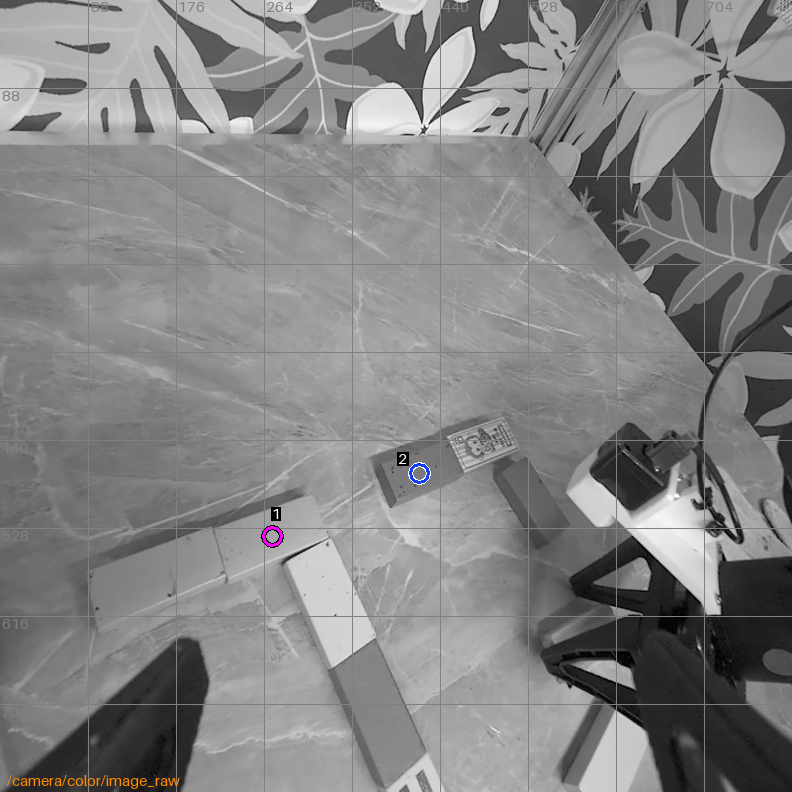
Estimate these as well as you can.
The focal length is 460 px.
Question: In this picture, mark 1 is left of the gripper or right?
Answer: left

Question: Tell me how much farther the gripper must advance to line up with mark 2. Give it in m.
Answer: 0.21 metres

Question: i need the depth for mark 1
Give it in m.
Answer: 0.27 metres

